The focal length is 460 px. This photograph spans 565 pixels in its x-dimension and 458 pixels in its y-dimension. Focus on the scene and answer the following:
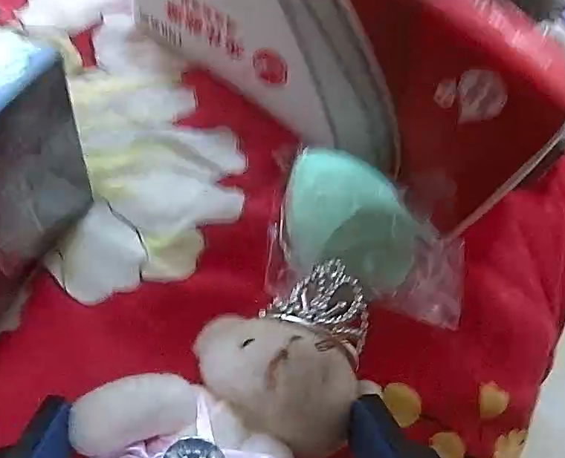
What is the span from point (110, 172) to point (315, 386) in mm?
110

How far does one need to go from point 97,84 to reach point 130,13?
0.050m

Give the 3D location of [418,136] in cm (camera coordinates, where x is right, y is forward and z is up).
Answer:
(4.8, 15.4, 3.3)

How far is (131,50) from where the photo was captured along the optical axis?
0.189m

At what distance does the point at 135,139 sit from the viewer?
0.170 metres

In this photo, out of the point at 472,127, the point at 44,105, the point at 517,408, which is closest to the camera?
the point at 44,105

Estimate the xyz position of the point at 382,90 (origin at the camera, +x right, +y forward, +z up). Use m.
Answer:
(0.036, 0.153, 0.048)

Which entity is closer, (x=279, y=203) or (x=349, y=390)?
(x=349, y=390)

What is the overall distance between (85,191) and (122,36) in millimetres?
87

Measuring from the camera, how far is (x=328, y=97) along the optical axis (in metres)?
0.167

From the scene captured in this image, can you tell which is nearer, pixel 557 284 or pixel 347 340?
pixel 347 340

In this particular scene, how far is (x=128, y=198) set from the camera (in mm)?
161

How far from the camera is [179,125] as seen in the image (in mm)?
177

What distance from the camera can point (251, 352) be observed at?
4.33 inches

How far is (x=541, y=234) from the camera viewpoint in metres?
0.212

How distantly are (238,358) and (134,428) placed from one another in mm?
31

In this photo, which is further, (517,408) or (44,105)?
(517,408)

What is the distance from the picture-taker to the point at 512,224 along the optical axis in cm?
20.4

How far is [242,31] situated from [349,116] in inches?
2.09

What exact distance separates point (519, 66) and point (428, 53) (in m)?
0.030

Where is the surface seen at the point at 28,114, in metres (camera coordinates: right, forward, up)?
(-0.065, 0.104, 0.032)

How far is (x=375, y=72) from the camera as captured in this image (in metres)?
0.150

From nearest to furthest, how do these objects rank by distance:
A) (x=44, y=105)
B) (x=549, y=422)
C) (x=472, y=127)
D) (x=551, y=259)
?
(x=44, y=105)
(x=472, y=127)
(x=551, y=259)
(x=549, y=422)
